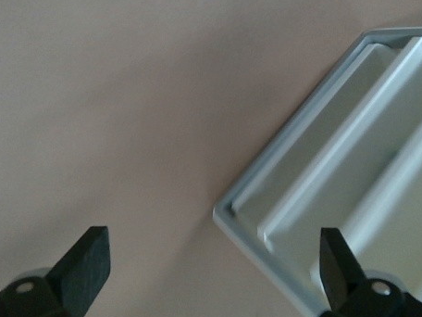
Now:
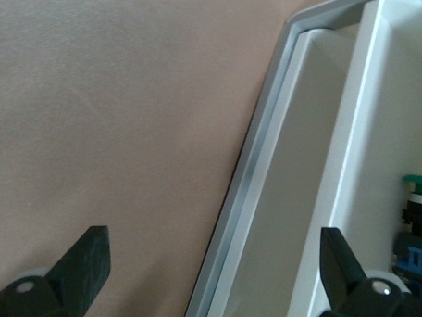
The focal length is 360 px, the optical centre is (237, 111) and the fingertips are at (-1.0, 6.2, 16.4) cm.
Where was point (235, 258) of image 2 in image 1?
[275, 161]
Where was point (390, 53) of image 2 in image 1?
[416, 73]
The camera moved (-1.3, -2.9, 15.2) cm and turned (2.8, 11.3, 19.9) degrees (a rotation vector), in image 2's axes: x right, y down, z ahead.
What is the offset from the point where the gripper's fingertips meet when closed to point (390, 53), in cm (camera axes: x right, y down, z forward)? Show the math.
In image 1: (416, 73)
Lens distortion: small
Corrected for the turn = (416, 73) rotated by (-2.8, -11.3, -19.9) degrees = (316, 50)
Disparity in x = 316 − 390 = -74 px
Pixels from centre = 316 − 237 = 79 px
Depth = (focal length × move right − pixels from centre × move ahead) ÷ disparity = (360 × (-1.3) − 79 × 15.2) ÷ (-74) = (-468 − 1200.8) ÷ (-74) = -1668.8 ÷ (-74) = 22.6 cm
Right of the camera = (x − centre x) × depth ÷ focal length = (390 − 237) × 22.6 ÷ 360 = 9.6 cm
Down from the camera = (y − centre y) × depth ÷ focal length = (53 − 111) × 22.6 ÷ 360 = -3.6 cm
Offset = (right, down, depth) − fingertips = (9.6, -3.6, 22.6) − (-1.0, 6.2, 16.4) = (10.6, -9.8, 6.2) cm
Between the fingers? no
